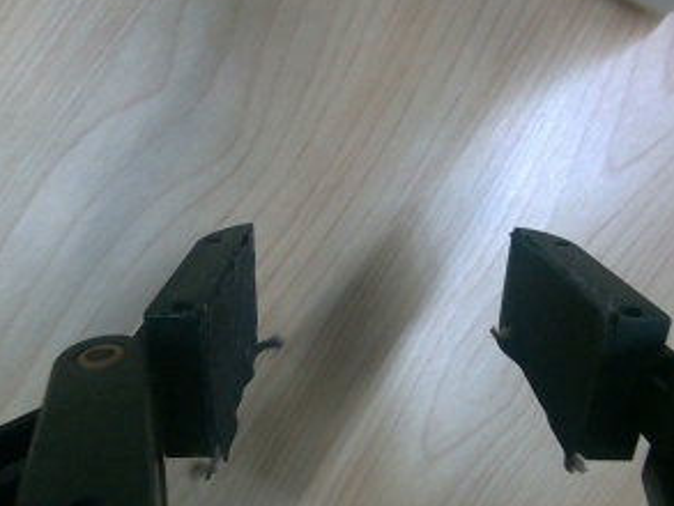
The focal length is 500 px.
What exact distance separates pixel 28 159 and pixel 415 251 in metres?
0.108

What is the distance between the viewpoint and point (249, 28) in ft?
0.439

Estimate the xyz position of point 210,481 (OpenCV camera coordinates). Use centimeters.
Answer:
(-3.5, 6.4, 13.9)

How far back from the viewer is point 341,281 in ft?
0.453

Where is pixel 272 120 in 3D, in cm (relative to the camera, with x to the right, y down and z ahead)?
(-1.8, -3.6, 13.5)

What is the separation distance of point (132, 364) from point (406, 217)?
0.089 m

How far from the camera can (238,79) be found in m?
0.134

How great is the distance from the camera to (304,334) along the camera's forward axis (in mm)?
138

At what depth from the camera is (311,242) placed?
0.137m

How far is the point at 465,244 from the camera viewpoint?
13.9 centimetres

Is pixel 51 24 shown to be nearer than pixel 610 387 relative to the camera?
No

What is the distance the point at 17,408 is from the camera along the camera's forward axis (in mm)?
137

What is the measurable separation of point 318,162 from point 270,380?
0.062 meters

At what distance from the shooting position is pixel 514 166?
138 millimetres

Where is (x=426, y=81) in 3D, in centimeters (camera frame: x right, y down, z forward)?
(2.5, -4.7, 13.6)

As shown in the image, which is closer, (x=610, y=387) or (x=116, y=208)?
(x=610, y=387)

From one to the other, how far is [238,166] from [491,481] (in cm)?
11.4

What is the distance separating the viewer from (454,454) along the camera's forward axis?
14.1cm

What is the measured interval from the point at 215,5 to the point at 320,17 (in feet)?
0.094

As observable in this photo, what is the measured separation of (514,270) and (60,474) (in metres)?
0.088
